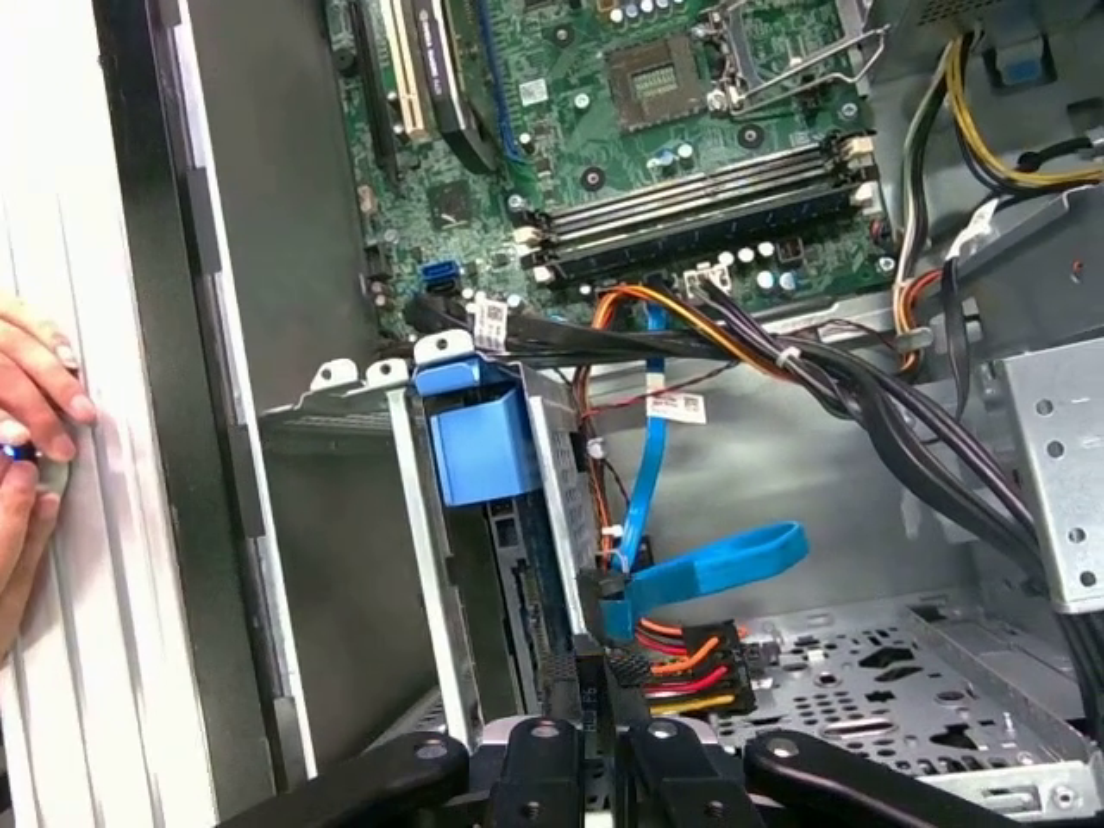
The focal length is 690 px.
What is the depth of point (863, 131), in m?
0.300
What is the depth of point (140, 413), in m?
0.398
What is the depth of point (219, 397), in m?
0.192
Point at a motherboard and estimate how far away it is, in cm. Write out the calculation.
Location: (554, 150)
Edge pixels: (354, 171), (871, 144)
Size in the image = √((871 − 354)² + (171 − 144)²) = 518 px
Real size ≈ 24.8 cm
Distance = focal length × real size / size in the image = 690 × 24.8 / 518 = 33.0 cm
